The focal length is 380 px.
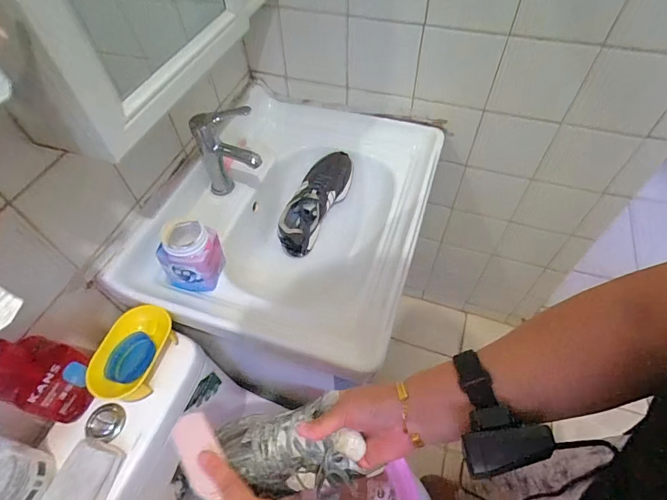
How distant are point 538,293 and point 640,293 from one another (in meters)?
1.070

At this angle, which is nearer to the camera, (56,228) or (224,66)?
(56,228)

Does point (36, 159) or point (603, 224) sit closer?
point (36, 159)

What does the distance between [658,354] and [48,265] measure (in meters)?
0.725

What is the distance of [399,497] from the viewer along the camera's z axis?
2.242 ft

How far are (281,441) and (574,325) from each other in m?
0.298

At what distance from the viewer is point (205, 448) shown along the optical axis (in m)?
0.376

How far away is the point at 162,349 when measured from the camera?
61.7cm

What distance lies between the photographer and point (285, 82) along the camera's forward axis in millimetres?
1000

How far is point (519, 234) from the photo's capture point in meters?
1.092

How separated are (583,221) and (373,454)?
0.890m

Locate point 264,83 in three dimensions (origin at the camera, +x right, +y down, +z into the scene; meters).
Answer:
(-0.186, -0.445, 1.021)

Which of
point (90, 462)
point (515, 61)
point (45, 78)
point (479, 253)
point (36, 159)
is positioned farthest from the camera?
point (479, 253)

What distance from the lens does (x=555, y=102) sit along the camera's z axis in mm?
775

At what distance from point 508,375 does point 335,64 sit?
2.598 ft

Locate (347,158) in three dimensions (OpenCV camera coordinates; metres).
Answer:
(0.033, -0.220, 0.921)

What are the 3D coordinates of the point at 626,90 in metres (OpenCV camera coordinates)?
(0.536, -0.291, 0.708)

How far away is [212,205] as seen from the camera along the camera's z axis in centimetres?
83.4

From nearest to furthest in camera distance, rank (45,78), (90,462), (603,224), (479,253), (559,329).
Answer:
1. (559,329)
2. (45,78)
3. (90,462)
4. (603,224)
5. (479,253)

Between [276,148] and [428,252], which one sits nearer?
[276,148]

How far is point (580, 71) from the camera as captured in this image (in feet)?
2.367

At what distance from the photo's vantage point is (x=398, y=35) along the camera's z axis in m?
0.821

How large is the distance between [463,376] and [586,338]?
10.7cm
